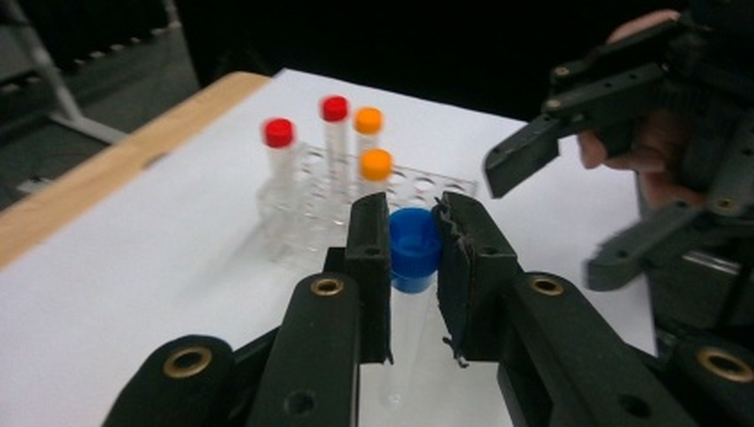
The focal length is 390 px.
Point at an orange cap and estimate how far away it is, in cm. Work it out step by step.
Pixel: (376, 164)
Edges: (360, 165), (392, 165)
Size in the image = 392 - 360 = 32 px
Real size: about 2.0 cm
Distance from the camera = focal length * real size / size in the image = 390 * 2.0 / 32 = 24.4 cm
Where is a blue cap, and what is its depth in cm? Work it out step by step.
Pixel: (415, 235)
Edges: (415, 209), (415, 292)
Size in the image = 292 - 209 = 83 px
Real size: about 2.1 cm
Distance from the camera = focal length * real size / size in the image = 390 * 2.1 / 83 = 9.9 cm
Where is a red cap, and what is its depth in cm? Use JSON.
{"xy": [278, 127], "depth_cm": 25.1}
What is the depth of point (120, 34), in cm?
201.4
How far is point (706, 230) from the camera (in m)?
0.129
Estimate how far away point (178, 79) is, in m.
1.849
